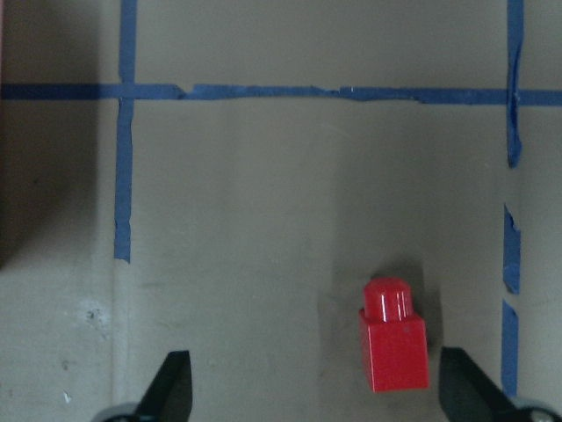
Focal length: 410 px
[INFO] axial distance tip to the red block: 56 millimetres
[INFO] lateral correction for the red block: right
